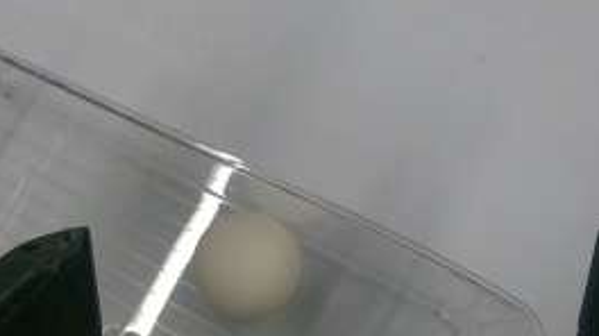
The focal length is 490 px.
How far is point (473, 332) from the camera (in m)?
0.20
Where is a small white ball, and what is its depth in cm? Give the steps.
Pixel: (246, 262)
Opposite edges: (205, 239), (294, 293)
Apparent size = √((294 − 205)² + (293 − 239)²) = 104 px
Real size ≈ 4.0 cm
Distance = focal length × real size ÷ apparent size = 490 × 4.0 ÷ 104 = 18.8 cm
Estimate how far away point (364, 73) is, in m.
0.22
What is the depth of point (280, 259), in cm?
18.5
